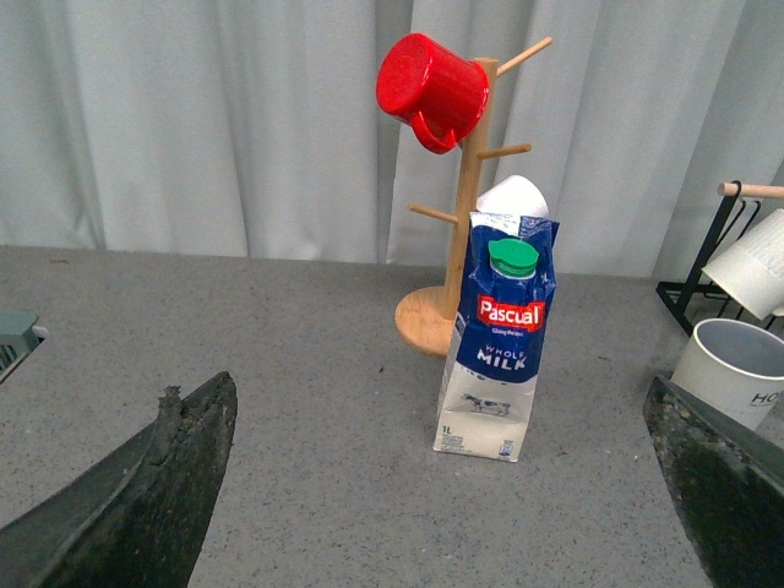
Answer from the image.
What width must the gripper clear to close on the red mug at column 431, row 88? In mm, please.
92
Range to the cup at column 747, row 379? In mm, please.
394
Judging from the image, how far is the cup at column 747, row 379 from the red mug at column 431, row 88? In mm, please.
344
